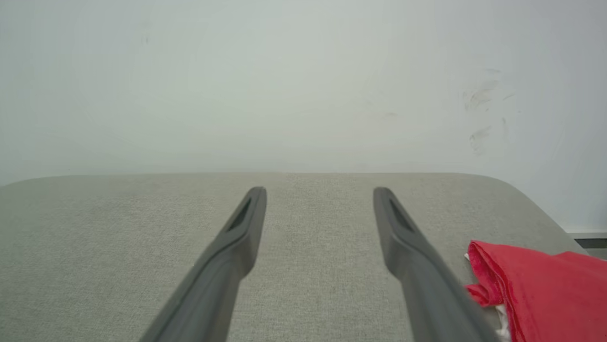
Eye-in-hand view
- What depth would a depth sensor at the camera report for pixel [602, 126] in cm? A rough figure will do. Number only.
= 55
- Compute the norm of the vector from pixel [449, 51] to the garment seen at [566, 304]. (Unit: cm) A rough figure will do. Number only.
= 50
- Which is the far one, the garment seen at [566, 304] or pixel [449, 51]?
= pixel [449, 51]
